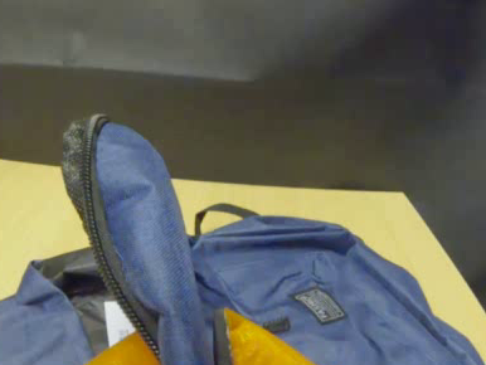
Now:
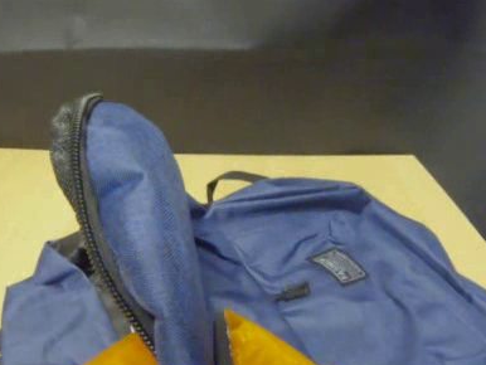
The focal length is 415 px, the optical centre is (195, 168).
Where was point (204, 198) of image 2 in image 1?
[193, 228]
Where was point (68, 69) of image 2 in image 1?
[64, 88]
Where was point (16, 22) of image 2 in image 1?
[17, 34]
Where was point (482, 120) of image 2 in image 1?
[474, 161]
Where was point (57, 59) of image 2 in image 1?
[54, 75]
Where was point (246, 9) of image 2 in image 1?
[247, 38]
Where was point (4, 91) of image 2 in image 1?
out of view
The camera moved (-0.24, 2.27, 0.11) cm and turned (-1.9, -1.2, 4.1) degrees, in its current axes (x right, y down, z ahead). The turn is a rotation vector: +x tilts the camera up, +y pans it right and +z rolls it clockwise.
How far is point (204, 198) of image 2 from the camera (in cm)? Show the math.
Same point in image 1: (193, 228)
Lens distortion: too large to triangulate
Depth by eye ≈ 52.4 cm
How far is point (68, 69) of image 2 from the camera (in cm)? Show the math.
Same point in image 1: (64, 88)
Lens distortion: too large to triangulate
Depth by eye ≈ 56.5 cm
